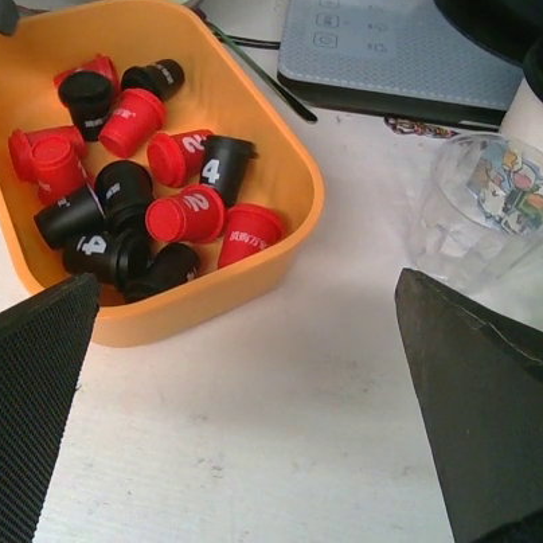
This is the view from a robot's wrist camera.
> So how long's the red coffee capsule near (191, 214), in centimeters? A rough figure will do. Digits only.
5
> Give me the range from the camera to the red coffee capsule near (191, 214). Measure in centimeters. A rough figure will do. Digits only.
29
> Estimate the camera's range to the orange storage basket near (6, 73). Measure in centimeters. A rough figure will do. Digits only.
37
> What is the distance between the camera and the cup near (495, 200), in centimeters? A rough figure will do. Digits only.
33
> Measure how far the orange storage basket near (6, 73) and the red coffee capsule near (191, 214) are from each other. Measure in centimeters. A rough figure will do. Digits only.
18
